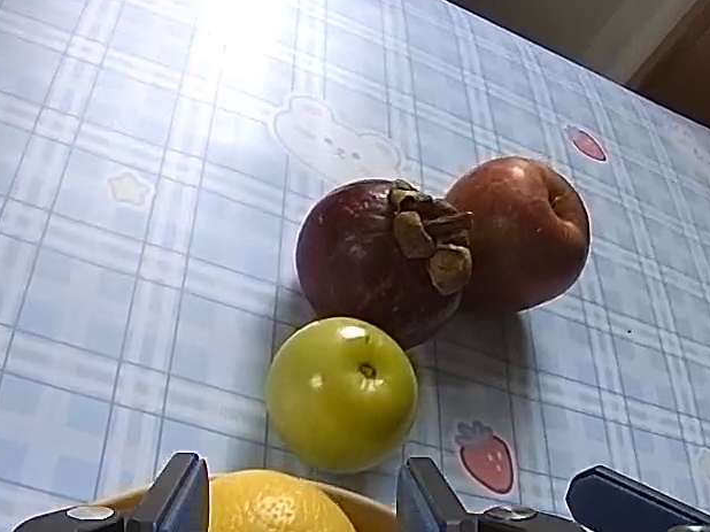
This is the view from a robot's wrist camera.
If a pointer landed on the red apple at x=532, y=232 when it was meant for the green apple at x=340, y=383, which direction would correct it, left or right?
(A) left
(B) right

(A) left

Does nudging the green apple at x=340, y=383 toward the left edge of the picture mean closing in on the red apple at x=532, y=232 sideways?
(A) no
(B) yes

(A) no

